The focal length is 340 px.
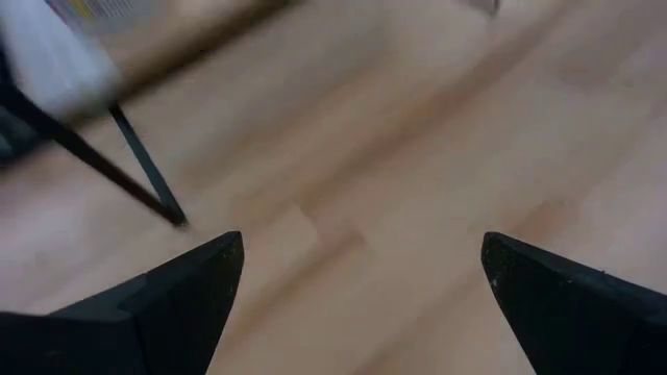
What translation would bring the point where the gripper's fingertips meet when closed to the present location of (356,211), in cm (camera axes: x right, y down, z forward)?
(0.8, -0.1, 17.7)

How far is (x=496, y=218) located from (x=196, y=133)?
0.300 meters

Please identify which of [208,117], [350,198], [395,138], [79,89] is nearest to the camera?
[79,89]

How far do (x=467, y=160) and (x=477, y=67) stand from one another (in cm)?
11.8

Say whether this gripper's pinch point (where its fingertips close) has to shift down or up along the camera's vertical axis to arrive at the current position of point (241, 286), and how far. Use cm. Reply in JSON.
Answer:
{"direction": "down", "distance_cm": 5.8}

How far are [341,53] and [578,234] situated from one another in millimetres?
291

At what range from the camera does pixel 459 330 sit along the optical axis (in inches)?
9.17

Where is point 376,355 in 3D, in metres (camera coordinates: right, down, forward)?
(0.028, 0.114, 0.233)

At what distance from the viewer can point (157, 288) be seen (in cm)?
6.6

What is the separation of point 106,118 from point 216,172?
17.1 centimetres

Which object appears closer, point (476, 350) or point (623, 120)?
point (476, 350)

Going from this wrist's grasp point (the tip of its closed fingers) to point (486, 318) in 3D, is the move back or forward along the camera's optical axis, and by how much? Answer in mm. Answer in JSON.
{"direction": "forward", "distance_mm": 125}

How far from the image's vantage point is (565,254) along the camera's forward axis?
247 millimetres

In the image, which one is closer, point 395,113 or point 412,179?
point 412,179

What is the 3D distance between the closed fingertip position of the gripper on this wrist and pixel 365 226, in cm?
17.0

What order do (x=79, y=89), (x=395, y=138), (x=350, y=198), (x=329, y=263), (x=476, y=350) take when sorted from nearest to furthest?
(x=79, y=89)
(x=476, y=350)
(x=329, y=263)
(x=350, y=198)
(x=395, y=138)

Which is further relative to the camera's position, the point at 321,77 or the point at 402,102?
the point at 321,77

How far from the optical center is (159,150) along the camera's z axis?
35.0 centimetres

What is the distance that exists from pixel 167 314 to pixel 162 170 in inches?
12.17

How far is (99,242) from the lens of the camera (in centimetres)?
30.7

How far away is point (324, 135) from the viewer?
33.0 cm

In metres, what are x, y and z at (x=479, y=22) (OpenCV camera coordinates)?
(0.164, -0.191, 0.379)

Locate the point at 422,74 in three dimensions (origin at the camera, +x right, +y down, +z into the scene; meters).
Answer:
(0.091, -0.122, 0.352)

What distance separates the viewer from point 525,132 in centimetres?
30.1

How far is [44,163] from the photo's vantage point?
1.191ft

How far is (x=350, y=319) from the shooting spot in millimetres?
246

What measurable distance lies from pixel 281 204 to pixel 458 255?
0.499 ft
